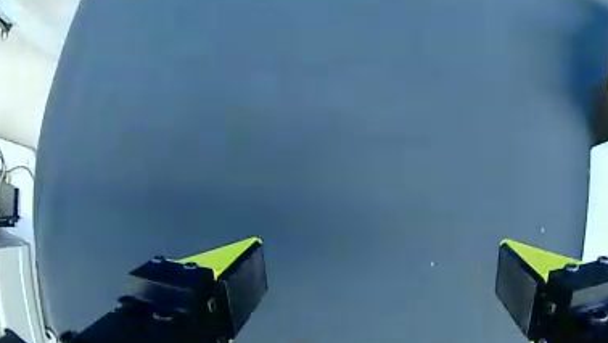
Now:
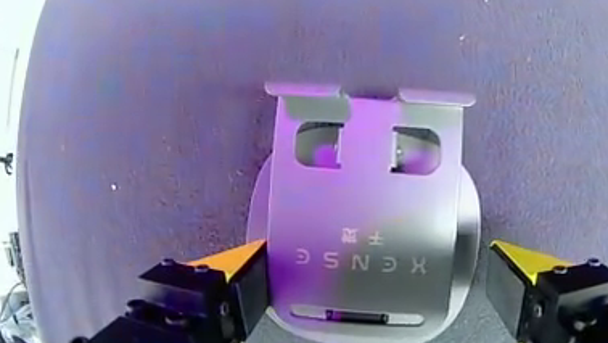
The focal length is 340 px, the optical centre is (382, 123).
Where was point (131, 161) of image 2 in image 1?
out of view
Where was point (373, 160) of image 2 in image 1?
out of view
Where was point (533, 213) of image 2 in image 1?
out of view
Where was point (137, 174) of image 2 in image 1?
out of view
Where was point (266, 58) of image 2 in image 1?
out of view
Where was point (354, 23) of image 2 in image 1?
out of view
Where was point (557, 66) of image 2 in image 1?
out of view
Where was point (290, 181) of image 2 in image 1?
out of view
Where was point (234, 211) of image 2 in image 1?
out of view
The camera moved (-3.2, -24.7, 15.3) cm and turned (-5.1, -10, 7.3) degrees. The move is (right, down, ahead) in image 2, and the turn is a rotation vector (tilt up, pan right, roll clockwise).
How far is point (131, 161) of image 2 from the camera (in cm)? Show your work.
In image 1: out of view, so can't triangulate
Depth: about 11.8 cm
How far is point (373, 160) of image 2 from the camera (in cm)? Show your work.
In image 1: out of view, so can't triangulate
Depth: about 10.0 cm
